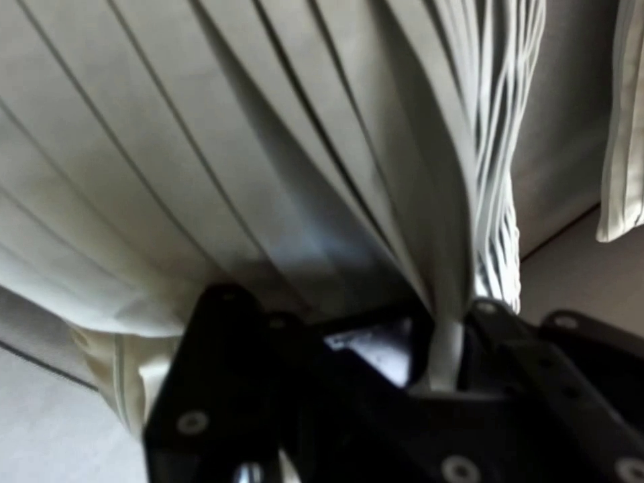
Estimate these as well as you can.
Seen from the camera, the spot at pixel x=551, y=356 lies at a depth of 100 mm.
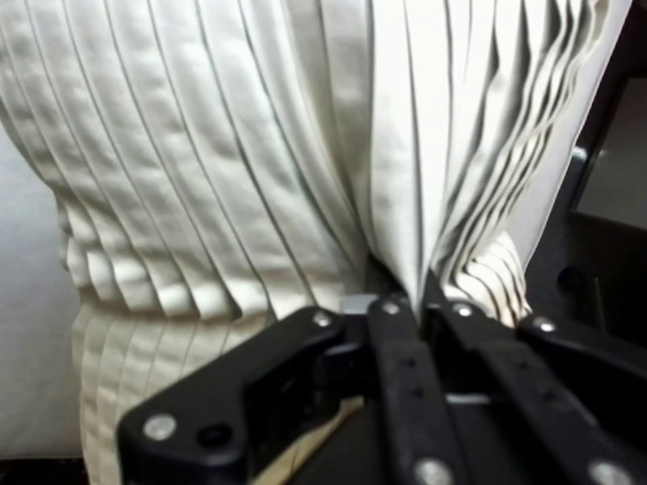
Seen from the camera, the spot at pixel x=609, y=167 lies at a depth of 1493 mm.
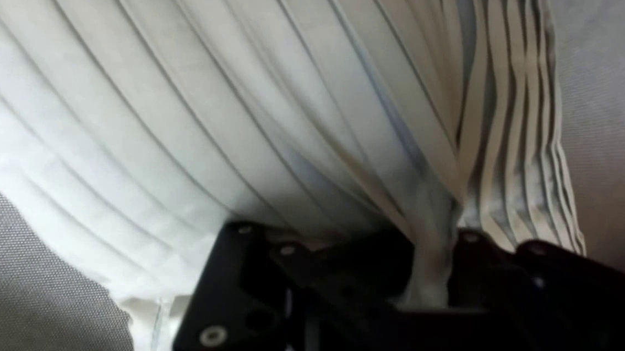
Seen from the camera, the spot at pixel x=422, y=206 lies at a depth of 148 mm.
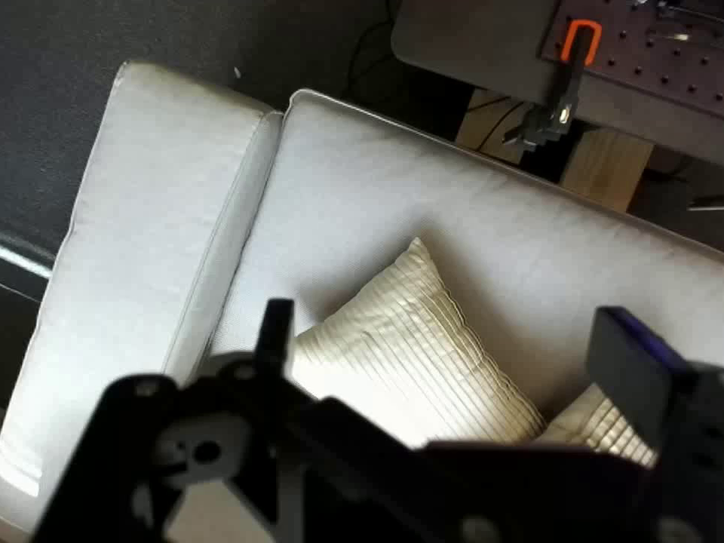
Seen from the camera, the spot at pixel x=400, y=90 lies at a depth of 1390 mm.
